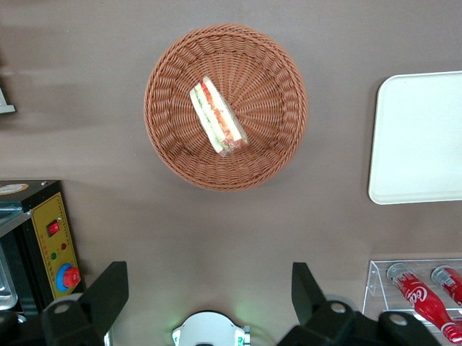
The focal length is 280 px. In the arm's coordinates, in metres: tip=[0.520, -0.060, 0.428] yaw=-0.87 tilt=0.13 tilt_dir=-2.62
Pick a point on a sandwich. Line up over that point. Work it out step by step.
Sandwich: pixel (217, 117)
Going straight down, the gripper lands at: (228, 154)
Error right in the image ≈ -0.017 m
Error up in the image ≈ 0.057 m
Image right, in the arm's axes = (cos(yaw), sin(yaw)) = (cos(-0.87), sin(-0.87)) = (0.645, -0.764)
Image up, in the arm's axes = (-sin(yaw), cos(yaw)) = (0.764, 0.645)
Move = error right * image right + error up * image up = -0.017 * (0.645, -0.764) + 0.057 * (0.764, 0.645) = (0.033, 0.050) m
Goal = tip + move = (0.520, -0.060) + (0.033, 0.050) = (0.553, -0.010) m
Length of the move = sqrt(0.033^2 + 0.050^2) = 0.060 m
Lined up already (within 0.02 m)? 0.060 >= 0.02, so no
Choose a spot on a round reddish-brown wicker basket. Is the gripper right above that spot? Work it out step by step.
Round reddish-brown wicker basket: pixel (274, 155)
Going straight down, the gripper lands at: (228, 154)
Error right in the image ≈ 0.087 m
Error up in the image ≈ -0.022 m
Image right, in the arm's axes = (cos(yaw), sin(yaw)) = (cos(-0.87), sin(-0.87)) = (0.645, -0.764)
Image up, in the arm's axes = (-sin(yaw), cos(yaw)) = (0.764, 0.645)
Move = error right * image right + error up * image up = 0.087 * (0.645, -0.764) + (-0.022) * (0.764, 0.645) = (0.039, -0.081) m
Goal = tip + move = (0.520, -0.060) + (0.039, -0.081) = (0.559, -0.141) m
Length of the move = sqrt(0.039^2 + (-0.081)^2) = 0.090 m
Lined up (within 0.02 m)? 0.090 >= 0.02, so no
